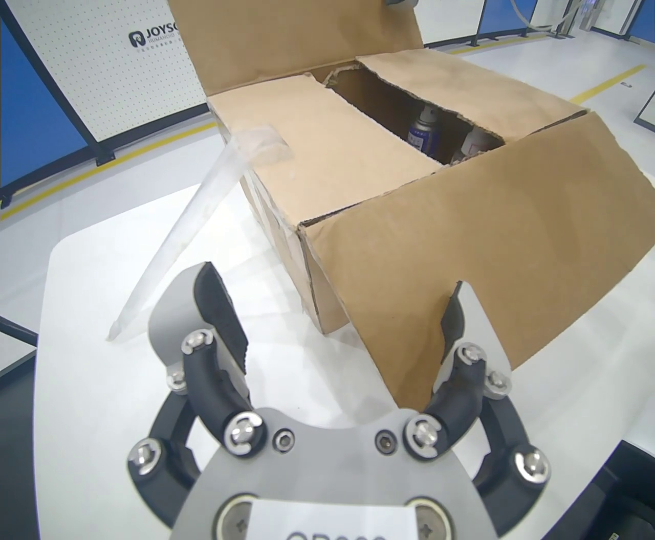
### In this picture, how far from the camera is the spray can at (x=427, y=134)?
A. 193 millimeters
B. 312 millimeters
B

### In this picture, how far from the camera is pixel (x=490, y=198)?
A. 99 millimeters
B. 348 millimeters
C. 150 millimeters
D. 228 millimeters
C

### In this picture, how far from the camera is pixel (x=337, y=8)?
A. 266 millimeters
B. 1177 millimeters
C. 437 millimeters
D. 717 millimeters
A

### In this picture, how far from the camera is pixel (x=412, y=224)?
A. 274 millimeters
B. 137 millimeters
B

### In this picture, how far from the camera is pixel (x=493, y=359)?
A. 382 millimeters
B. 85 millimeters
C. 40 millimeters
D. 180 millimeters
B

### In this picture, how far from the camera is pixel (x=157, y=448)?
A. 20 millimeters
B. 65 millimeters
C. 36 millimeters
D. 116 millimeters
B

